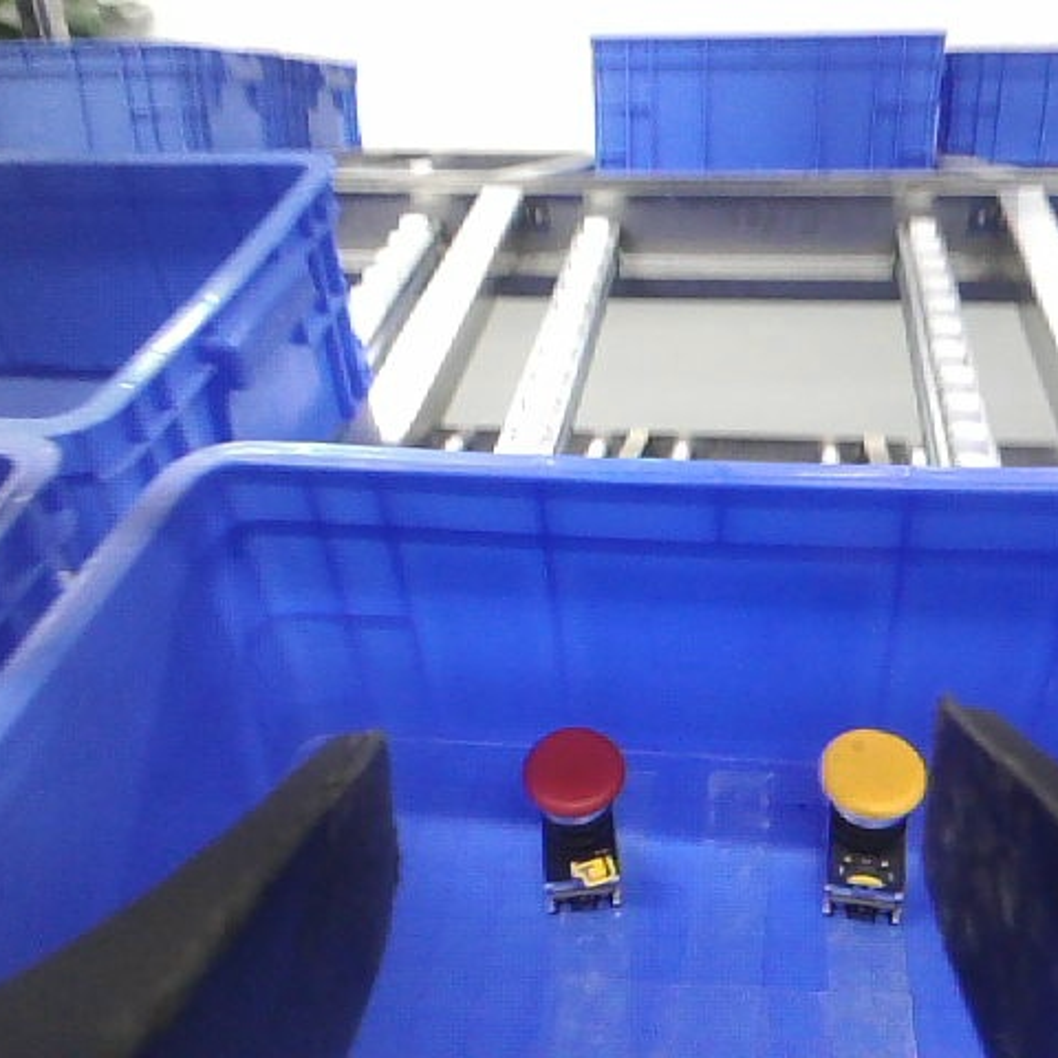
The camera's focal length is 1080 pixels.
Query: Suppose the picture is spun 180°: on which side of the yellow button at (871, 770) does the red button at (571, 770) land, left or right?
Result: right
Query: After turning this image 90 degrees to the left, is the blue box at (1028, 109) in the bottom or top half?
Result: top
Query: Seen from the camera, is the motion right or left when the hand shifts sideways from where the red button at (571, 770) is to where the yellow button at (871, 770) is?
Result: right
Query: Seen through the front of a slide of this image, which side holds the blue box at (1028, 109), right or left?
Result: right
